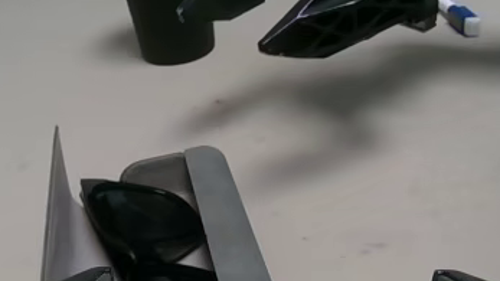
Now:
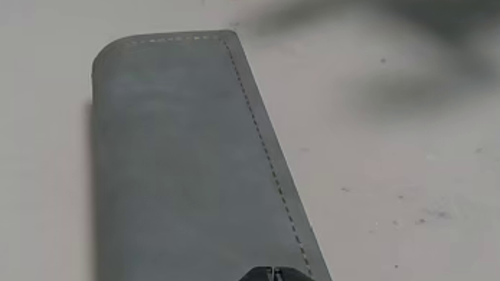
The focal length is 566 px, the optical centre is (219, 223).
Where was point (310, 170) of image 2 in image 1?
[278, 228]
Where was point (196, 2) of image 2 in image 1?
[187, 110]
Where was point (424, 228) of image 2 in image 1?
[365, 257]
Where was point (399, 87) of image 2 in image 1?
[349, 150]
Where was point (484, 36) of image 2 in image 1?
[420, 95]
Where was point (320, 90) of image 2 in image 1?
[286, 164]
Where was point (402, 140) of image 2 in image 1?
[350, 193]
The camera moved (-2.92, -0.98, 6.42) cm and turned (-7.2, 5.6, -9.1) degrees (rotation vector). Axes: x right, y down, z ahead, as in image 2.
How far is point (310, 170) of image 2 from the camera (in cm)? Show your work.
Same point in image 1: (278, 228)
Lens distortion: small
Corrected for the turn = (278, 228) rotated by (7.2, -5.6, 9.1) degrees = (227, 162)
Parallax in x = 227 − 310 = -83 px
Pixels from centre = 227 − 219 = 8 px
Depth = (focal length × move right − pixels from centre × move ahead) ÷ parallax = (566 × (-2.92) − 8 × 6.42) ÷ (-83) = (-1652.72 − 51.36) ÷ (-83) = -1704.08 ÷ (-83) = 20.5 cm
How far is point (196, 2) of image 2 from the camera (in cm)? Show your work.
Same point in image 1: (187, 110)
Lens distortion: small
Corrected for the turn = (187, 110) rotated by (7.2, -5.6, 9.1) degrees = (154, 24)
Parallax in x = 154 − 196 = -42 px
Pixels from centre = 154 − 219 = -65 px
Depth = (focal length × move right − pixels from centre × move ahead) ÷ parallax = (566 × (-2.92) − (-65) × 6.42) ÷ (-42) = (-1652.72 − (-417.3)) ÷ (-42) = -1235.42 ÷ (-42) = 29.4 cm
